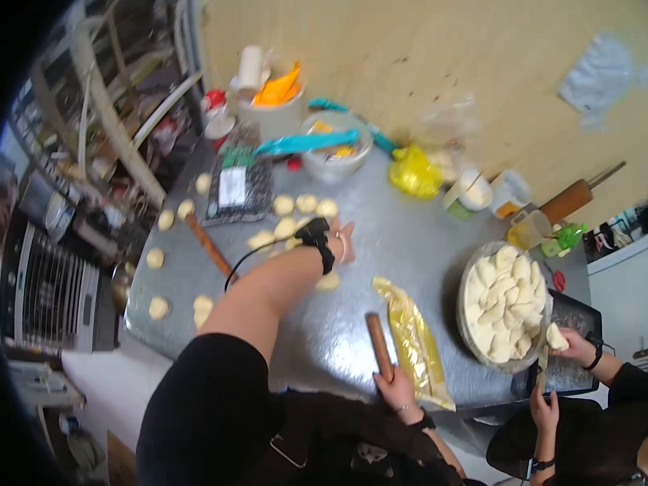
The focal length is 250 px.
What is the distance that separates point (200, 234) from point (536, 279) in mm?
935

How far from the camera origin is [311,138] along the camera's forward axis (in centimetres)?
62.6

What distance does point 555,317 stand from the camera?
613 mm

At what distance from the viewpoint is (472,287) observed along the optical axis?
0.570 m

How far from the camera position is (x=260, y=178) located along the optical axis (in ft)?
2.036

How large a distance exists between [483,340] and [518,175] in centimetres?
61.3

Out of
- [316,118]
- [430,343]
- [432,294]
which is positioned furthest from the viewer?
[316,118]

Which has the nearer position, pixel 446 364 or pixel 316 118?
pixel 446 364

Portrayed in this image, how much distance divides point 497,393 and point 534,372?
0.521 ft

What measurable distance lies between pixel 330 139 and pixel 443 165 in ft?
1.272

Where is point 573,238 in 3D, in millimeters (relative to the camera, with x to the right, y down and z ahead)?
(867, -17, 551)

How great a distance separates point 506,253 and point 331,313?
51.2 cm

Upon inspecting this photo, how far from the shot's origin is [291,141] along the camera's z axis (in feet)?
2.000

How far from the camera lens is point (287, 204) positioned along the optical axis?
2.204 ft

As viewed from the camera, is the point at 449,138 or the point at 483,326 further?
the point at 449,138

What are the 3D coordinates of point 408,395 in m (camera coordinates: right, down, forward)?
(0.167, 0.331, 0.443)

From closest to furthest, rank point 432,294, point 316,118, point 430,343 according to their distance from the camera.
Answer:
1. point 430,343
2. point 432,294
3. point 316,118

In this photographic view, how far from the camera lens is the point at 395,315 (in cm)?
55.6

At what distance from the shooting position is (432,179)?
2.221 feet

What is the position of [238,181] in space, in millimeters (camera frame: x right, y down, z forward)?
(-218, -152, 595)

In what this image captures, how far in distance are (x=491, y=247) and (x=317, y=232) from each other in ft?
1.561

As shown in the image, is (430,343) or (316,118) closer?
(430,343)

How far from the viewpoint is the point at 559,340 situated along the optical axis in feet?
1.175
